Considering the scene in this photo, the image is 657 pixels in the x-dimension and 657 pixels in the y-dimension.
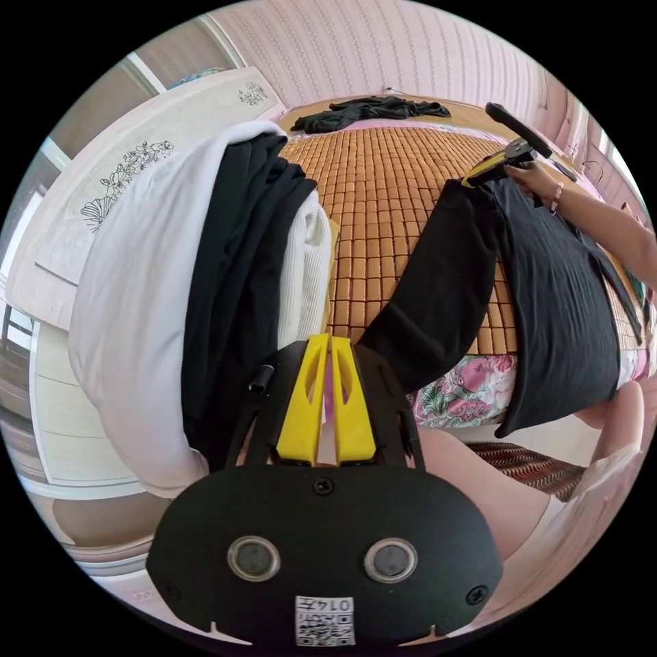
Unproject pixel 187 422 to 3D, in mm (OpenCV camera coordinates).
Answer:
(-105, 64, 111)

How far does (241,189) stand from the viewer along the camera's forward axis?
121 millimetres

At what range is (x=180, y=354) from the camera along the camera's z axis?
0.101m

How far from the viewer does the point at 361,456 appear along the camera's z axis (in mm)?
60

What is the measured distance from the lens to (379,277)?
0.314 metres

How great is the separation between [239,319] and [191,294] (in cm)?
4.5

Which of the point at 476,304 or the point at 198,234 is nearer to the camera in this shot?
the point at 198,234

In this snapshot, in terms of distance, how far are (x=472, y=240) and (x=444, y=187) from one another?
0.594ft

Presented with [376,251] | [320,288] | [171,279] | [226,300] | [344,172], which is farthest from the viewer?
[344,172]

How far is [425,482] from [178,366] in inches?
5.48

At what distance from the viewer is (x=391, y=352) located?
0.273 metres

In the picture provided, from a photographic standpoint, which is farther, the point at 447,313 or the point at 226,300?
the point at 447,313

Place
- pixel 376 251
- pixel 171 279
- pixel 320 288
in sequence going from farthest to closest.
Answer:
pixel 376 251
pixel 320 288
pixel 171 279

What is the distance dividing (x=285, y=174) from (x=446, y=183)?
16.68 inches

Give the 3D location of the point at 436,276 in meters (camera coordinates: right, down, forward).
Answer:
(0.176, -0.096, 0.283)

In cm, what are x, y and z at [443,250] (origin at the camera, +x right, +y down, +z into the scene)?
(20.3, -15.0, 29.0)

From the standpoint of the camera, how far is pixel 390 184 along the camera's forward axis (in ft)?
1.216

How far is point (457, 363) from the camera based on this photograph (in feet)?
0.823

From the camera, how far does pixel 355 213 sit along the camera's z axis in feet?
1.219

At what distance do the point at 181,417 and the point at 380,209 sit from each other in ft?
1.522

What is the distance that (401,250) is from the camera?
1.029 feet

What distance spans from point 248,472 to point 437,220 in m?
0.444

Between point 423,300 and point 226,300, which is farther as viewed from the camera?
point 423,300
